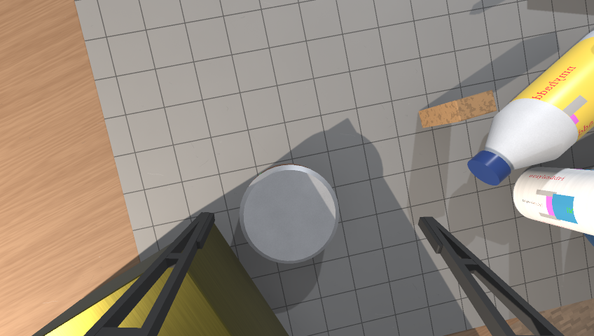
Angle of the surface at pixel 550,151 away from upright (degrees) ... 53
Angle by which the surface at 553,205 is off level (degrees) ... 90
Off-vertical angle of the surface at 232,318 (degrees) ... 0
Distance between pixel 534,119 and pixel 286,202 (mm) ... 211
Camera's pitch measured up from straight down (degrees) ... 5
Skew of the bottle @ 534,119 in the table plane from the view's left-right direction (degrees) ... 41
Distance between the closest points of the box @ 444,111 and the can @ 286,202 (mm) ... 109
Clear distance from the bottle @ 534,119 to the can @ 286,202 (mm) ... 125
